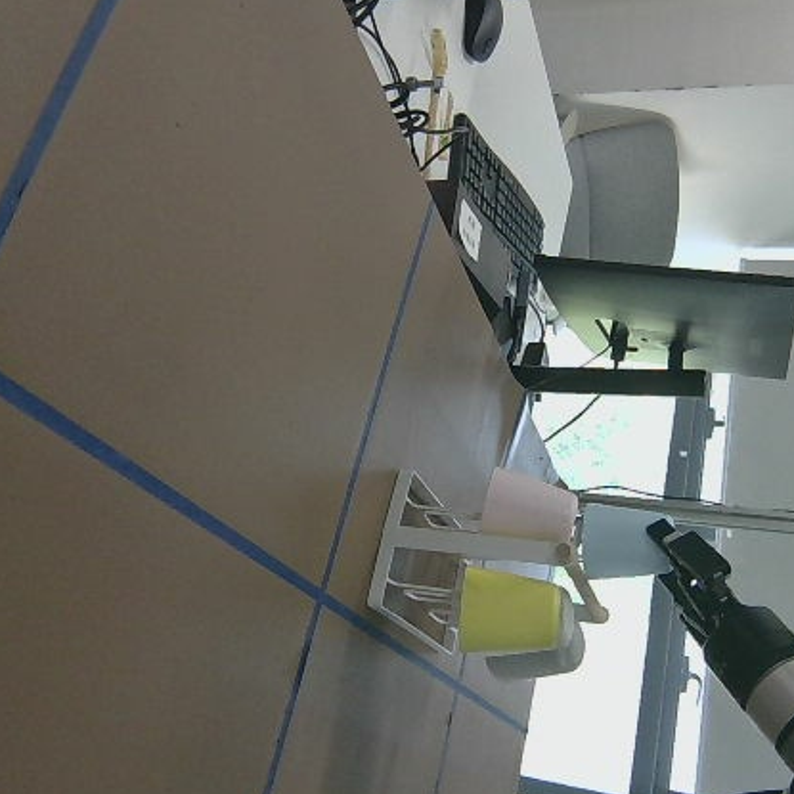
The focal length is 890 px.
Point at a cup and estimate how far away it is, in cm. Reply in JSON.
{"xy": [525, 507], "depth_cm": 80.8}
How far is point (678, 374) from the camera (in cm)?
128.1
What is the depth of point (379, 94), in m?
0.739
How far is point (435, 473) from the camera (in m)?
0.930
